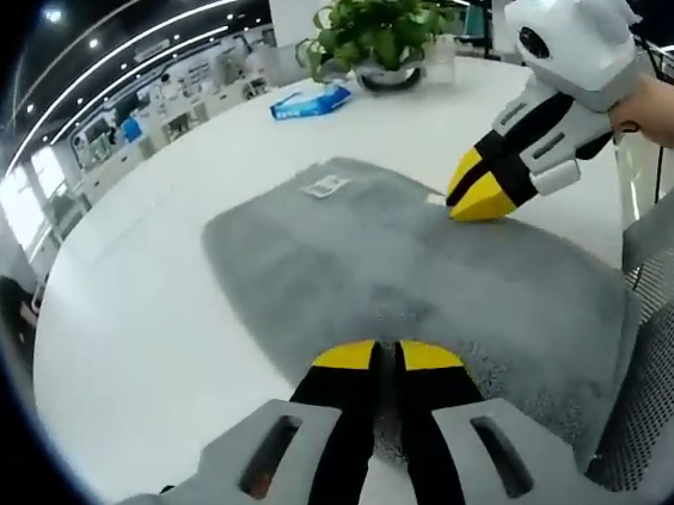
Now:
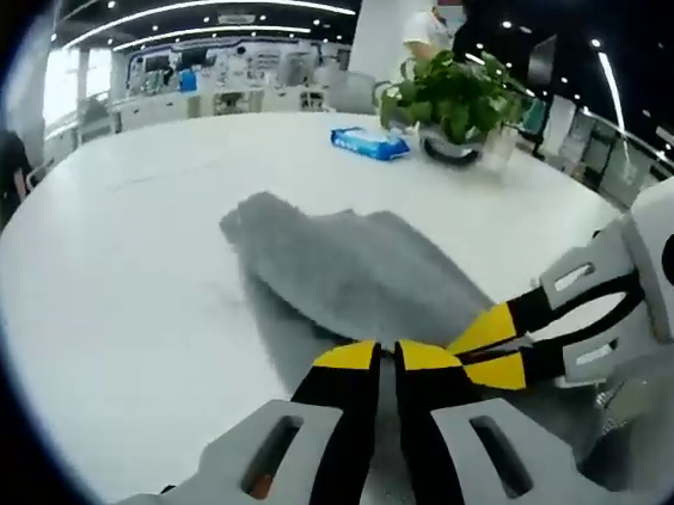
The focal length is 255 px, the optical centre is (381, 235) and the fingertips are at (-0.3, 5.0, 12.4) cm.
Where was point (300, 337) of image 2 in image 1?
[289, 323]
